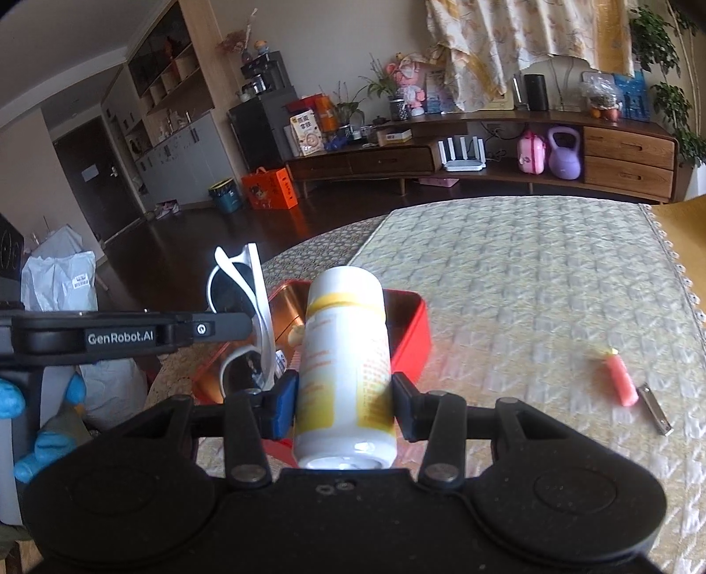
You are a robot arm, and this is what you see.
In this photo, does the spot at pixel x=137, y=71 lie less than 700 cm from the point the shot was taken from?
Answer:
Yes.
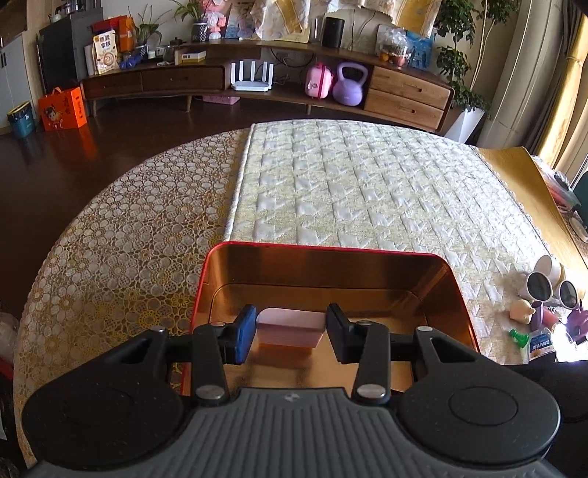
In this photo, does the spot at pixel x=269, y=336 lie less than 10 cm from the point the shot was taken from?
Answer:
No.
